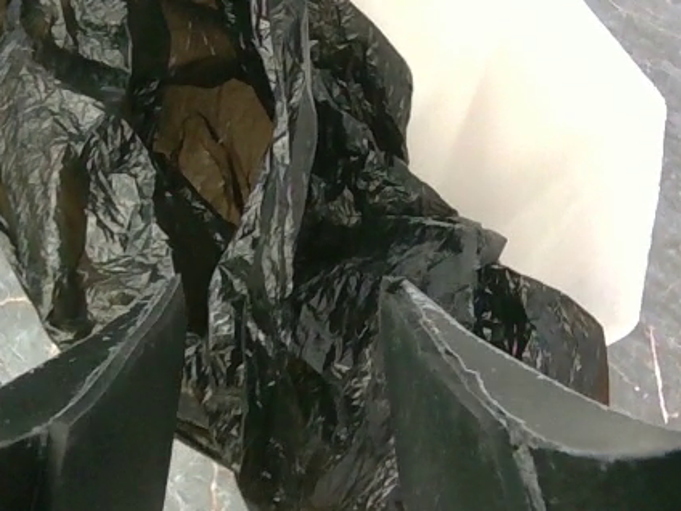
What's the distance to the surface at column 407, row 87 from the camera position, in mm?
~339 mm

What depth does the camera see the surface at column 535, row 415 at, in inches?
~3.1 in

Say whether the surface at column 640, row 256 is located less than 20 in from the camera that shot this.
yes

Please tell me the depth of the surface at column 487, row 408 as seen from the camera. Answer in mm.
~81 mm

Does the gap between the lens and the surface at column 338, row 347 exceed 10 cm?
yes

